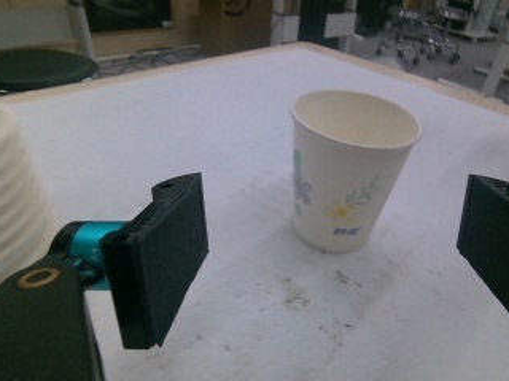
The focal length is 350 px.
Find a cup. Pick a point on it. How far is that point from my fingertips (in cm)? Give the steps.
Where the fingertips would meet: at (331, 213), depth ≈ 11.4 cm
Cup: at (355, 170), depth ≈ 17.0 cm
Forward = object depth - fingertip depth = 17.0 - 11.4 = 5.6 cm
Right of the fingertips ≈ 1.6 cm
Down from the fingertips ≈ -1.7 cm
Distance = √(forward² + right² + down²) = √(5.6² + 1.6² + (-1.7)²) = 6.1 cm
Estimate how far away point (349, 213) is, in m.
0.19
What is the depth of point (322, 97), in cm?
20.8
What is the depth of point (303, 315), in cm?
17.7
